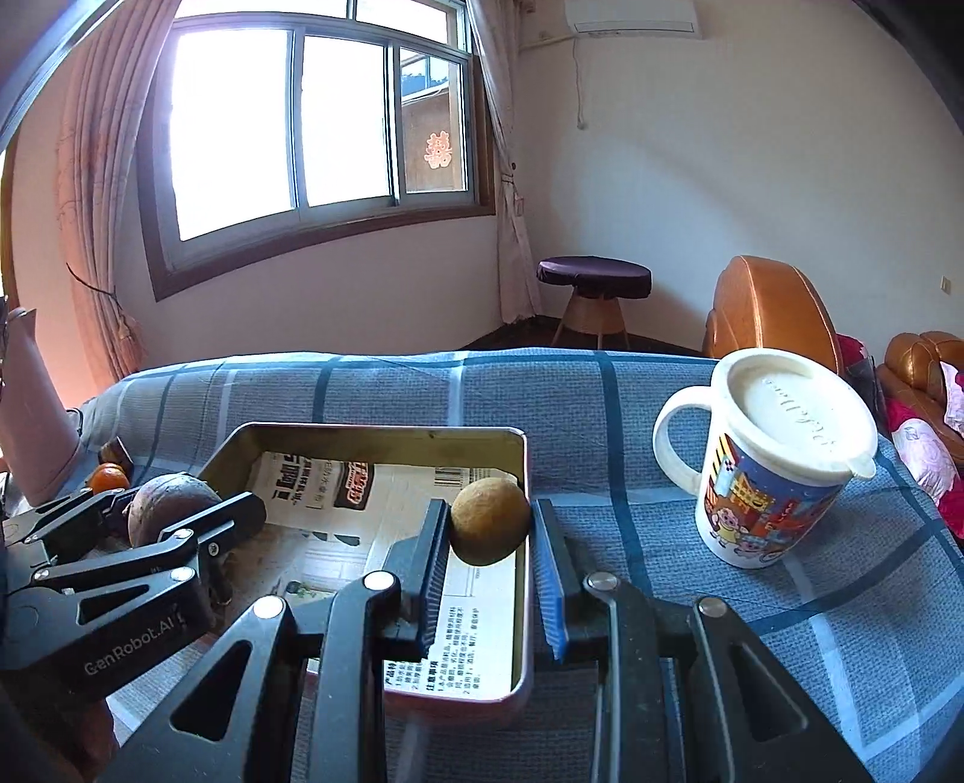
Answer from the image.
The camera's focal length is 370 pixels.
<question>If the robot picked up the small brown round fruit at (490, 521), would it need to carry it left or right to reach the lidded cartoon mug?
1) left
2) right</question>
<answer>2</answer>
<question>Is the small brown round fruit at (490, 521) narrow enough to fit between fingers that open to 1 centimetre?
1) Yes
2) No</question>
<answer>2</answer>
